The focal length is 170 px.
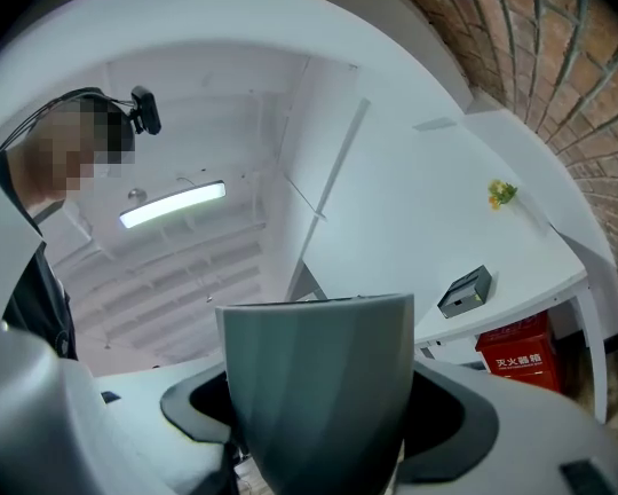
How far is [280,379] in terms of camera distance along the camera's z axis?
6.1 centimetres

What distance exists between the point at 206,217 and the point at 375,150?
2716 mm

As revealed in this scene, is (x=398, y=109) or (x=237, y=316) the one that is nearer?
(x=237, y=316)

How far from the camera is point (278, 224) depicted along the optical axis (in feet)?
9.47

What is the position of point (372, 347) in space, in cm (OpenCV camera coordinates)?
(2.5, 4.0, 6.0)

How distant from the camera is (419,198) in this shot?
1.00 m

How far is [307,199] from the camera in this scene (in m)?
1.99

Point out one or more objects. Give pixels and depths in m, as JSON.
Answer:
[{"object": "grey cup", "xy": [316, 393], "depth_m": 0.059}]

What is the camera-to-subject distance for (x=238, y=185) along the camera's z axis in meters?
2.55

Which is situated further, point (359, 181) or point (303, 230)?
point (303, 230)

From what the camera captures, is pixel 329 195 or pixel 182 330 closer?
pixel 329 195

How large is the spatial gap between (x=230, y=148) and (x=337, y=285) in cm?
217.7

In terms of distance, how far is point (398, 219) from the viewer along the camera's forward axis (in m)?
1.18

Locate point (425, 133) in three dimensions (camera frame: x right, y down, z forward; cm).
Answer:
(67.7, -70.6, 82.2)

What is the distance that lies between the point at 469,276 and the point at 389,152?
37.06 inches

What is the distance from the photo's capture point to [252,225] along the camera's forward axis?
318.8cm

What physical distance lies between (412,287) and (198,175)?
2.69 m

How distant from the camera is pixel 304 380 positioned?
6.0cm
